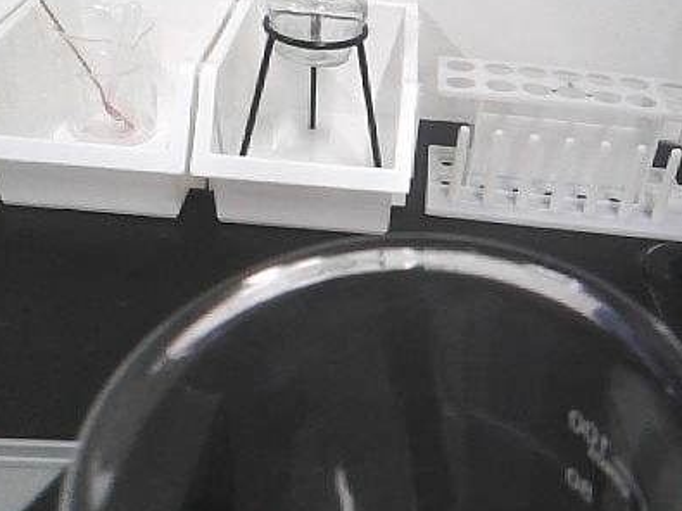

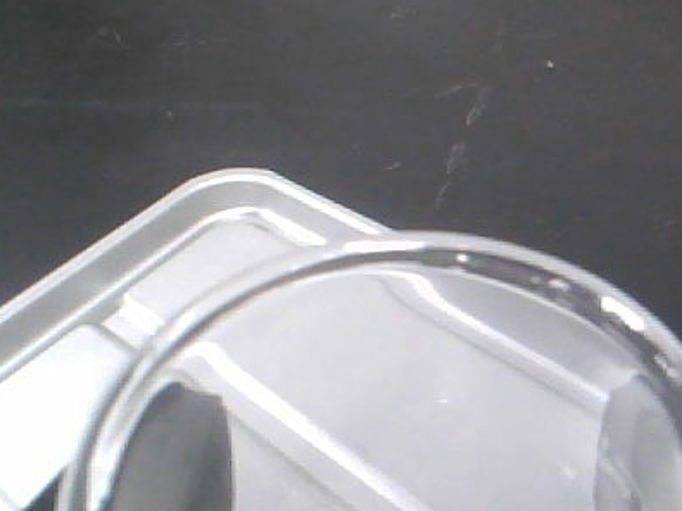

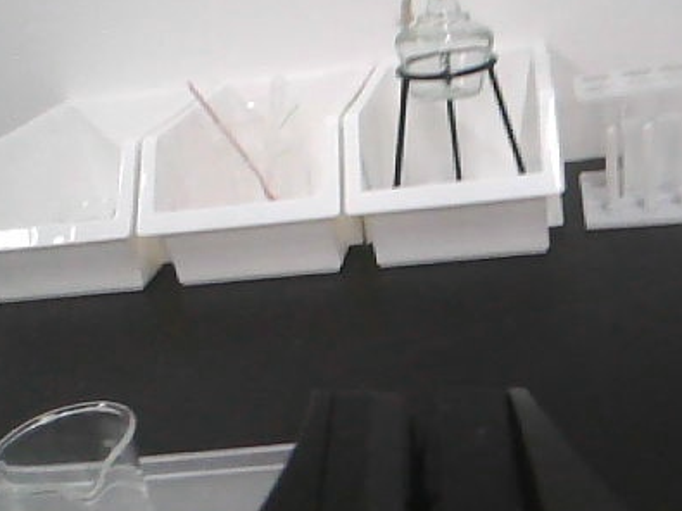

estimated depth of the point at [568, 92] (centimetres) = 77.5
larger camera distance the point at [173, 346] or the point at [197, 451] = point at [173, 346]
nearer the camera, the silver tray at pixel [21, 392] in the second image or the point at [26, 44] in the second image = silver tray at pixel [21, 392] in the second image
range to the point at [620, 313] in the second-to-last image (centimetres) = 9.9
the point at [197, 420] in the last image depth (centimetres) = 49.9
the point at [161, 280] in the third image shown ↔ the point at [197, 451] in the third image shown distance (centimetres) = 25.3
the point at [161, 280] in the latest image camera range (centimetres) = 69.9
